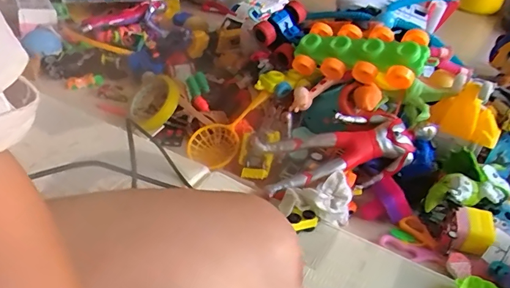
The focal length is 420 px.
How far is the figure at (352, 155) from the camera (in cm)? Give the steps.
Edge pixels: (256, 152), (409, 130)
Actual size ≈ 20.6 cm
Apparent size = √((409 − 256)² + (152 − 130)²) = 155 px
Depth = focal length × actual size / apparent size = 420 × 20.6 / 155 = 55.8 cm
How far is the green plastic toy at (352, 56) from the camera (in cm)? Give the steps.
Edge pixels: (296, 46), (426, 63)
Actual size ≈ 18.9 cm
Apparent size = √((426 − 296)² + (63 − 46)²) = 131 px
Depth = focal length × actual size / apparent size = 420 × 18.9 / 131 = 60.6 cm
